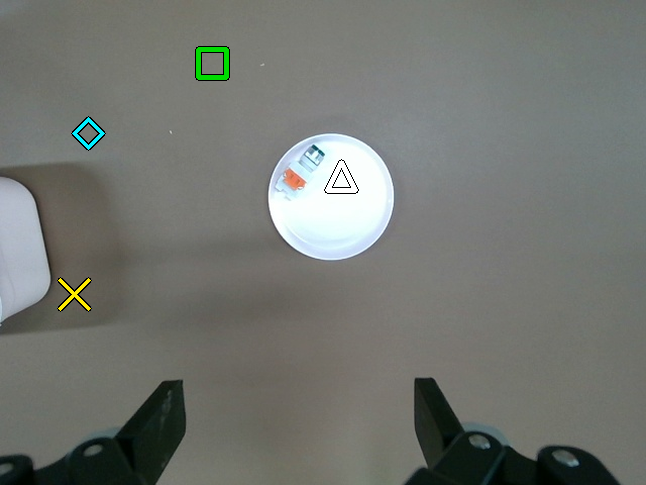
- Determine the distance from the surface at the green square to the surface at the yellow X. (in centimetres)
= 41.7
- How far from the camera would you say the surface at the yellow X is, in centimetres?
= 61.3
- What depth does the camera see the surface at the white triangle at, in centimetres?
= 58.3
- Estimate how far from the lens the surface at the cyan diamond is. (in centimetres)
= 57.7
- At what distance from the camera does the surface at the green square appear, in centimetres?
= 56.2
